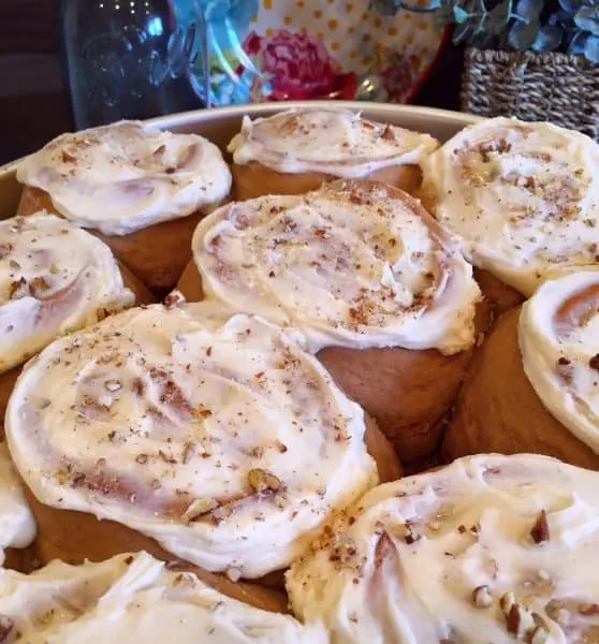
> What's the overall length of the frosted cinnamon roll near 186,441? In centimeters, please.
It's 10.1 cm long.
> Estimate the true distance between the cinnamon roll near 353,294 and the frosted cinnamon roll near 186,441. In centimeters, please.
That's roughly 7.7 cm.
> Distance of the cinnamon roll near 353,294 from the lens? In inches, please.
Looks like 16.0 in.
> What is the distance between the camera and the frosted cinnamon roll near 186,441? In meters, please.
Roughly 0.362 m from the viewpoint.
